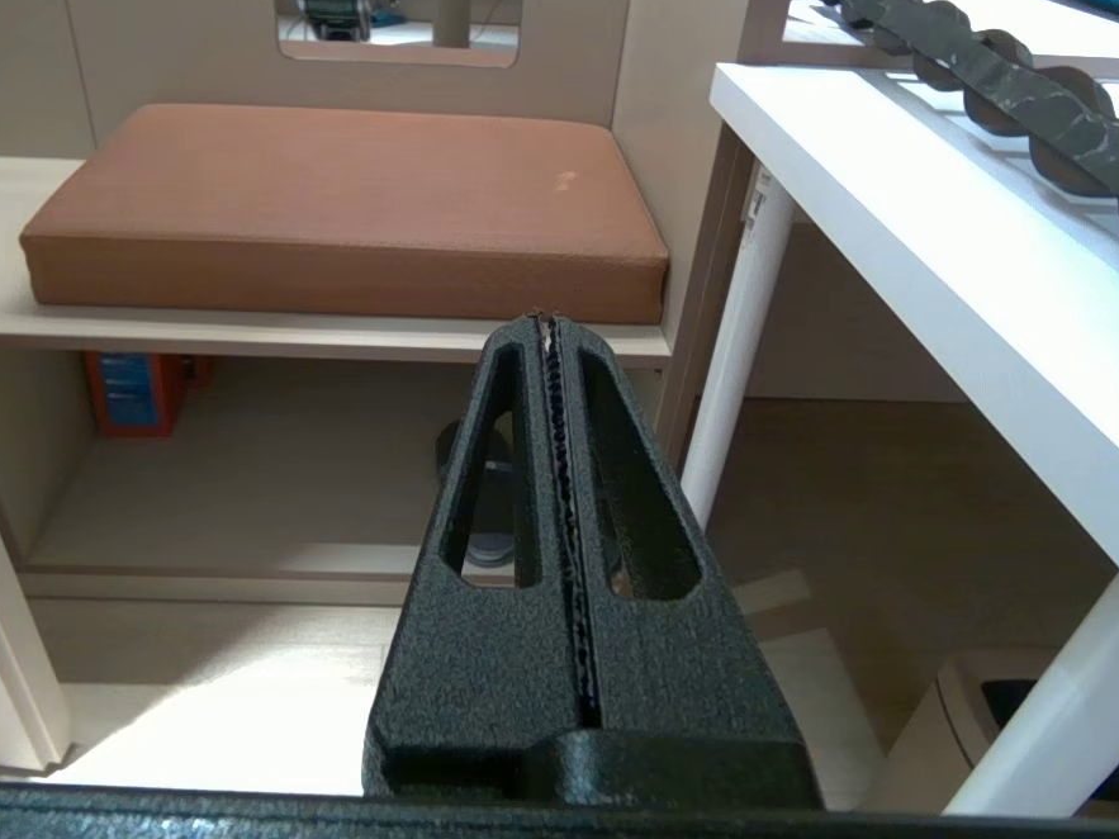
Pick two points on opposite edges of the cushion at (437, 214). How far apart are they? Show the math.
Physical size: about 69.3 cm
Edge pixels: (46, 201), (652, 222)
Apparent size = sqrt((652 - 46)^2 + (222 - 201)^2) = 606 px
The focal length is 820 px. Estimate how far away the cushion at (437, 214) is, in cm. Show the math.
Distance from the camera = focal length * physical size / apparent size = 820 * 69.3 / 606 = 93.8 cm
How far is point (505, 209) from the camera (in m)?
0.962
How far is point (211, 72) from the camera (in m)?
1.192
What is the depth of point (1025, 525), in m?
1.304
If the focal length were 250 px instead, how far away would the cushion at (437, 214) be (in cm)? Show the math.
Distance from the camera = focal length * physical size / apparent size = 250 * 69.3 / 606 = 28.6 cm
